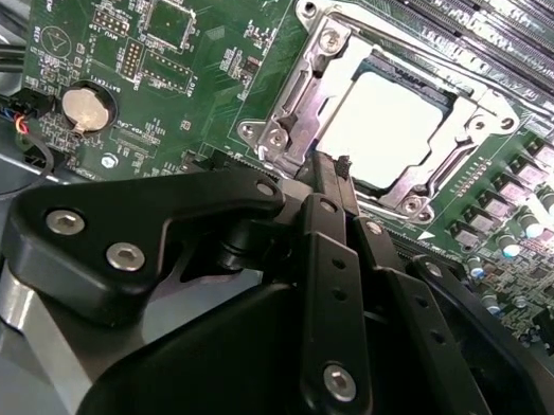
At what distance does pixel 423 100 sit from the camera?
0.16 m

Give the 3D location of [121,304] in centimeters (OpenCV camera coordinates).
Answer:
(-2.5, 1.6, 6.9)

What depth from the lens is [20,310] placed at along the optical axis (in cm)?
7.3

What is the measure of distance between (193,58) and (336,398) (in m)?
0.15

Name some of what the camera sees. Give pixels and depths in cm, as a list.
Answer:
- cpu cover (302, 89): 16.5 cm

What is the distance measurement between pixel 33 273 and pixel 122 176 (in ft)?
0.48

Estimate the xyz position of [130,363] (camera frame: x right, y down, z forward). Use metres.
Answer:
(-0.021, 0.023, 0.062)

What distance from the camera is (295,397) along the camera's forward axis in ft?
0.20

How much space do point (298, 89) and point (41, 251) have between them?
0.12 m

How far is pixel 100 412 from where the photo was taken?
0.177 feet

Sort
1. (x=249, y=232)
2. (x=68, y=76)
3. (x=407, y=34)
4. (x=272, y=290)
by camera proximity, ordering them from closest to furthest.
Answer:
(x=272, y=290) < (x=249, y=232) < (x=407, y=34) < (x=68, y=76)

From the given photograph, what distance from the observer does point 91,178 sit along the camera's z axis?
8.26 inches

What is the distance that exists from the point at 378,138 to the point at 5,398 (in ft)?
0.52

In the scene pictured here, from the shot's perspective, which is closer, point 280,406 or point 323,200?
point 280,406

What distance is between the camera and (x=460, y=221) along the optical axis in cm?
20.2

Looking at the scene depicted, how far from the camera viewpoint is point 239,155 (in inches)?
7.59

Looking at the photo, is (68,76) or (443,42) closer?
(443,42)

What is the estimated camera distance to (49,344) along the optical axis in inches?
2.72
